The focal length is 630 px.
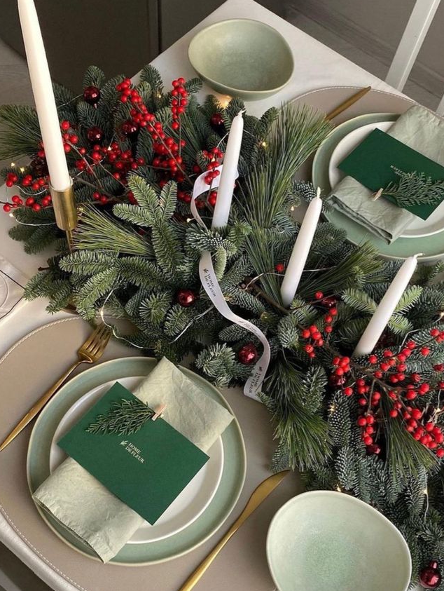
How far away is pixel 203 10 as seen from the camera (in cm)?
170

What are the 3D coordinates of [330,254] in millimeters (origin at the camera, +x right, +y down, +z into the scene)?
(144, -55, 842)

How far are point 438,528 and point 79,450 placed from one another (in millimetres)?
447

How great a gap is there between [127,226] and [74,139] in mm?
132

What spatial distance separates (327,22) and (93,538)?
195 centimetres

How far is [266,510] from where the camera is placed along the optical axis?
30.1 inches

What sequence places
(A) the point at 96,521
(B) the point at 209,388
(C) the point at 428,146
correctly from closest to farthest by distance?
(A) the point at 96,521 < (B) the point at 209,388 < (C) the point at 428,146

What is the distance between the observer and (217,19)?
1.17 metres

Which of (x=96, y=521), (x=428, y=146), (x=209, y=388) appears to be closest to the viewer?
(x=96, y=521)

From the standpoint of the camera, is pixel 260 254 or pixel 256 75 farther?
pixel 256 75

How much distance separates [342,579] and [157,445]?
0.27m

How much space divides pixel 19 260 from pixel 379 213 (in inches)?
20.7

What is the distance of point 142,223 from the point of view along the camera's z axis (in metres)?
0.77

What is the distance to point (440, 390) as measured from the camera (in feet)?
2.56

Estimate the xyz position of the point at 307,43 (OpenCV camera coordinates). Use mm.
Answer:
(156, -459, 1166)

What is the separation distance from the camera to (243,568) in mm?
728

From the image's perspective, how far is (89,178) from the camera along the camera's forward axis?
862mm

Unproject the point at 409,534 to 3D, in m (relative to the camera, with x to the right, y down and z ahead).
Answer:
(0.23, 0.29, 0.76)

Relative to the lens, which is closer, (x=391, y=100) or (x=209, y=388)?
(x=209, y=388)

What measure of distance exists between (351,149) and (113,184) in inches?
15.6

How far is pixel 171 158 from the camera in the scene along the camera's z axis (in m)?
0.86

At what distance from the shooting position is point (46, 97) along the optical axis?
58 centimetres

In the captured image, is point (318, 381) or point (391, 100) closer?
point (318, 381)
